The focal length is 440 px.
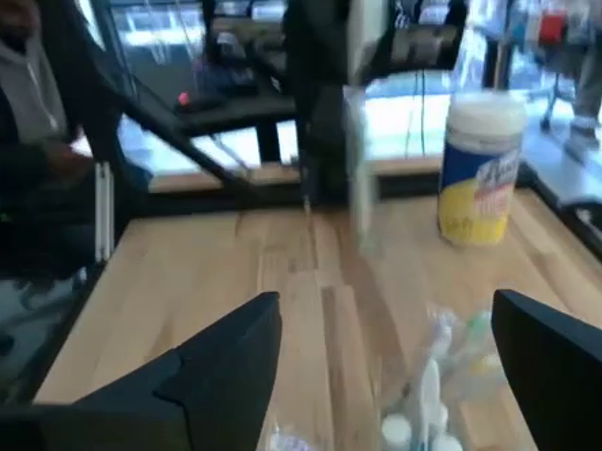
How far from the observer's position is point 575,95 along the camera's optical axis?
9.012 ft

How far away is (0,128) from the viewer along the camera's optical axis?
3.941 ft

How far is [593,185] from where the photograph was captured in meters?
2.42

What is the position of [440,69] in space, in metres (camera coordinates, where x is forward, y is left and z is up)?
(0.333, -0.109, 0.121)

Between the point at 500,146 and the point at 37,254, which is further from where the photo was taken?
the point at 37,254

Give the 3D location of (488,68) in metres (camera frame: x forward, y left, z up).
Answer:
(2.485, -1.103, 0.924)

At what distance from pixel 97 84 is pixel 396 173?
51.5cm

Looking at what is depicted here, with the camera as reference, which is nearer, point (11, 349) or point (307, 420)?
point (307, 420)

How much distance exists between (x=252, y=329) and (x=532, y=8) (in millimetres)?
2465

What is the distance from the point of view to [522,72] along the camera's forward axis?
3.08 m

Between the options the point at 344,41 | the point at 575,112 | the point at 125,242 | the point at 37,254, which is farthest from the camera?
the point at 575,112

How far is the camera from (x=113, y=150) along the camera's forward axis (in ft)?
2.42

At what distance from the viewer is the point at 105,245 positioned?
724mm

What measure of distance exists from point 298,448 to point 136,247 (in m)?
0.55

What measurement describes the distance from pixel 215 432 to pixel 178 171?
0.88 m

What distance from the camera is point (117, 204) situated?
0.78 meters

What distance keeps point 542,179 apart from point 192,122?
74.9cm

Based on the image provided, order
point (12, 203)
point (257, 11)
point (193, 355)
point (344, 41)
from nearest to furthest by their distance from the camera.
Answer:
point (193, 355), point (344, 41), point (257, 11), point (12, 203)

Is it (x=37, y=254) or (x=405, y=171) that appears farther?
(x=37, y=254)

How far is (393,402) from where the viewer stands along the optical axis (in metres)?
0.45

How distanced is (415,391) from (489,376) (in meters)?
0.15

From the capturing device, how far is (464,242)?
0.65m

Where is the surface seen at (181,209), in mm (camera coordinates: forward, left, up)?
(803, 206, 27)
